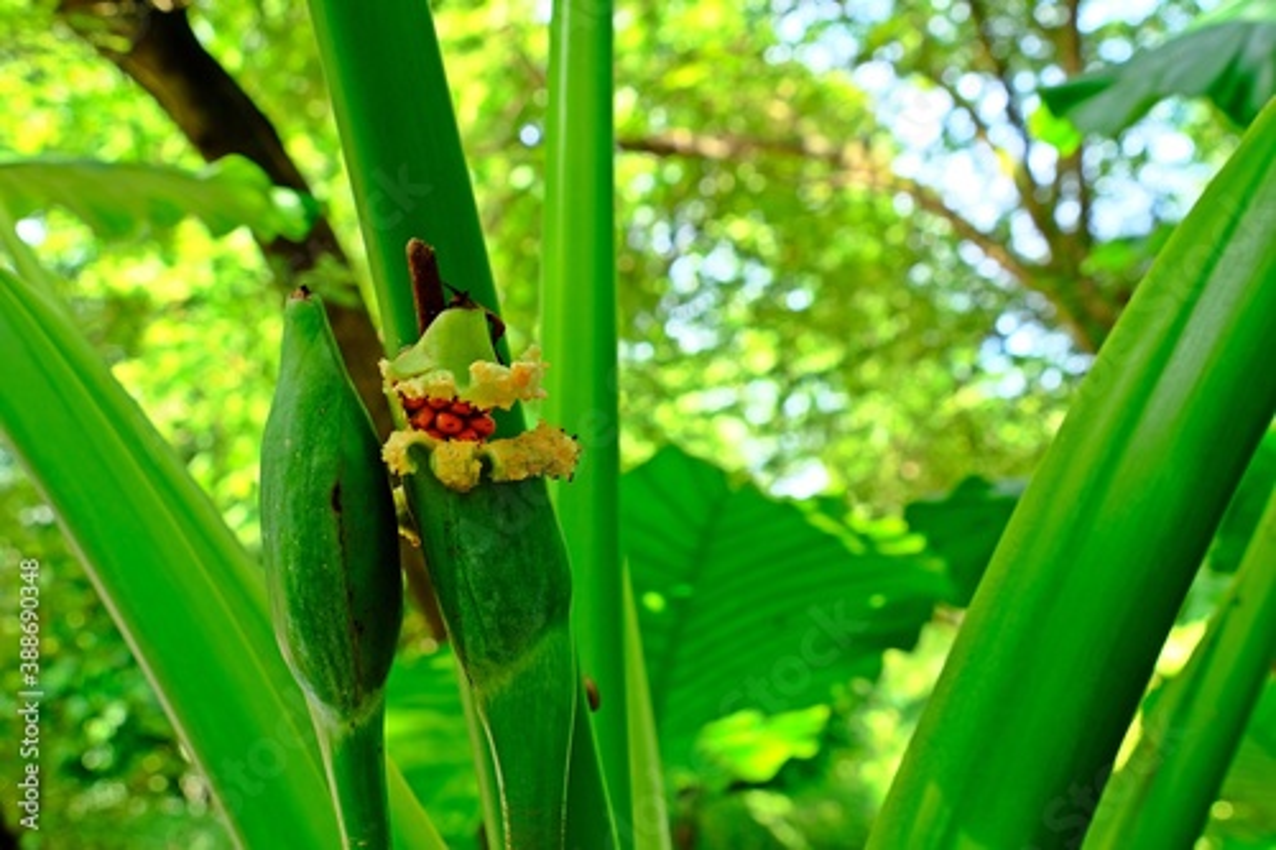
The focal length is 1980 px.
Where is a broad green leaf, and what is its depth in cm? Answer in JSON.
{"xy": [754, 598], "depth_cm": 183.4}
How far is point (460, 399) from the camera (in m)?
0.86
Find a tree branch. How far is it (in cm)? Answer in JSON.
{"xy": [879, 182], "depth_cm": 456.4}
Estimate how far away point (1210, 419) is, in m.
0.96
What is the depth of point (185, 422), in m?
3.90
